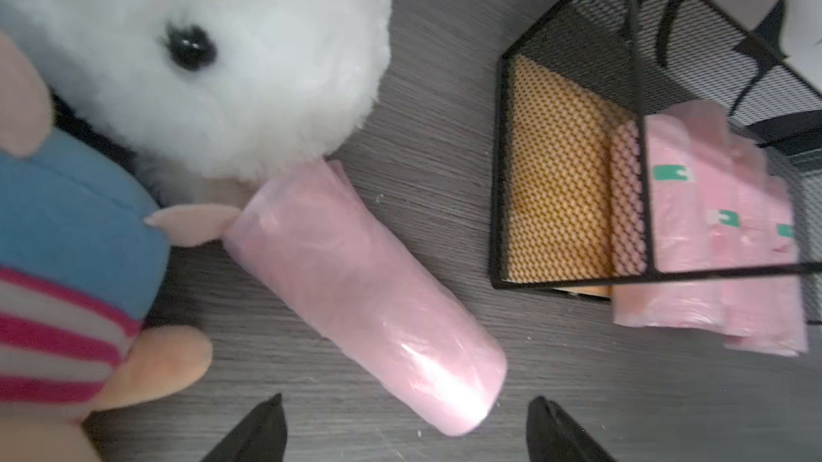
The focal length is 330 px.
Panning which way, left or right, would carry the plush doll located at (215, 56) out of view before it ever reaches the centre?
right
If the camera image were mistakenly flipped horizontally, would the plush doll appear to the left or right of the gripper?
right
